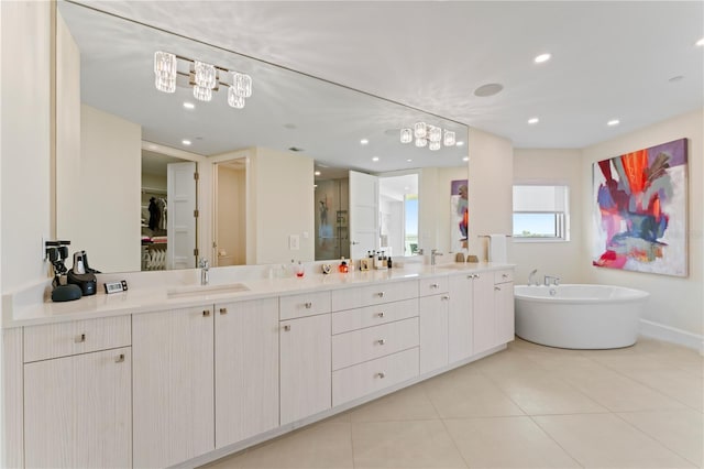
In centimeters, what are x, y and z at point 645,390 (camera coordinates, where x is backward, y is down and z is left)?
(-240, 123, -233)

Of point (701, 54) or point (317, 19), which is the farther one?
point (701, 54)

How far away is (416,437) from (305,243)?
1538mm

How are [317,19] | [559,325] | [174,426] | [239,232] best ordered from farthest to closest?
[559,325] → [239,232] → [317,19] → [174,426]

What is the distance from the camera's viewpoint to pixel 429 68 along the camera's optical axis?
235 centimetres

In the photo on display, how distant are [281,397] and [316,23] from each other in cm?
225

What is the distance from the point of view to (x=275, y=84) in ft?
7.55

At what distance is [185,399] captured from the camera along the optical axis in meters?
1.51

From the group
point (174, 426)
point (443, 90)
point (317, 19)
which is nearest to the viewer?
point (174, 426)

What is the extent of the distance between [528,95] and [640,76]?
82 centimetres

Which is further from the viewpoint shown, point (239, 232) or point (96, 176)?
point (239, 232)

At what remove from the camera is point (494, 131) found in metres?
3.77

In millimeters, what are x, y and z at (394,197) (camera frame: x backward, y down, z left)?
(-3080, -375, -431)

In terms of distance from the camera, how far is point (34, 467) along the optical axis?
3.91ft

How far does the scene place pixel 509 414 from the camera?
6.85 feet

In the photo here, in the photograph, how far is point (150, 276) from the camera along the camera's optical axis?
189cm

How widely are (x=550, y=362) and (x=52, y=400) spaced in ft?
11.9

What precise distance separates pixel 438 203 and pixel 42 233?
3.16 meters

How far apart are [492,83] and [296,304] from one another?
242 centimetres

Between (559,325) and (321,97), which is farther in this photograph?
(559,325)

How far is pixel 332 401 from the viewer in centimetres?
198

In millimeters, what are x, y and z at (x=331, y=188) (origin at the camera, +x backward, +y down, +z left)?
(-2650, -400, 178)

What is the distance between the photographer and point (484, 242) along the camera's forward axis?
12.4ft
